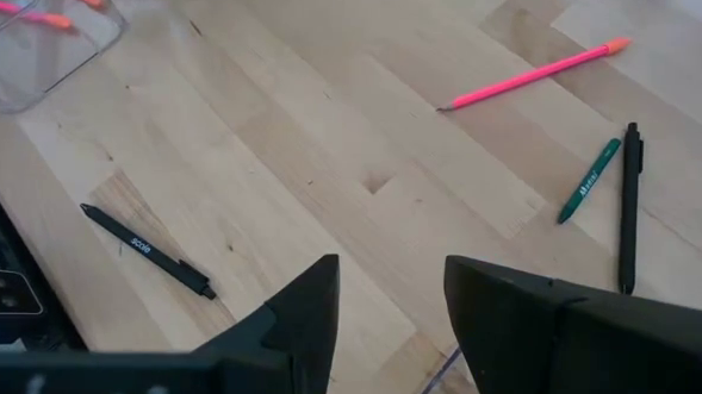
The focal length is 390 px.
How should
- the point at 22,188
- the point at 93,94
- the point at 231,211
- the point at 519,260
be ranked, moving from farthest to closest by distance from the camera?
1. the point at 93,94
2. the point at 22,188
3. the point at 231,211
4. the point at 519,260

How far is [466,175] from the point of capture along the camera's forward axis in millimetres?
316

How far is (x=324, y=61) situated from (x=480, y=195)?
190mm

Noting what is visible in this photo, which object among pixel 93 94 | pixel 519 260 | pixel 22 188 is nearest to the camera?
pixel 519 260

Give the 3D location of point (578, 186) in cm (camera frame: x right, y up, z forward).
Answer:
(18.2, 0.9, 30.5)

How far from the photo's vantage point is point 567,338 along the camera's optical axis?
0.058 meters

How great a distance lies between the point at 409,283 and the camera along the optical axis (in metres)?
0.290

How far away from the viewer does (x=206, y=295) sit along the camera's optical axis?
29.5 centimetres

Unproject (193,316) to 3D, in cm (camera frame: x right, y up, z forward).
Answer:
(-12.0, -9.1, 29.5)

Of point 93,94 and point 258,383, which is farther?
point 93,94

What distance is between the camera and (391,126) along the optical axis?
33.8 centimetres

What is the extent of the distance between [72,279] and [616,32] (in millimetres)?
523

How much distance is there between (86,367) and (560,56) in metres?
0.407

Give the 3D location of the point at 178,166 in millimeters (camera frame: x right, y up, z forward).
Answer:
(-151, 27, 341)

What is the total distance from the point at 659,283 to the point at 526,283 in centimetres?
27.8

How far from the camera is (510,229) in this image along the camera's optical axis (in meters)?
0.297

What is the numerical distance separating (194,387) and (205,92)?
0.372m

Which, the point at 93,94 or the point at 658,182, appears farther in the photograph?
the point at 93,94

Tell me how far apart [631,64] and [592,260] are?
18.8 cm

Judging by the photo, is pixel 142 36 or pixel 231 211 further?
pixel 142 36

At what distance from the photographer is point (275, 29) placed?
15.20 inches

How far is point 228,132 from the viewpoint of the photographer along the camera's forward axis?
13.72 inches

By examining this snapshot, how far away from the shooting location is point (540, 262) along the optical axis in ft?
0.941
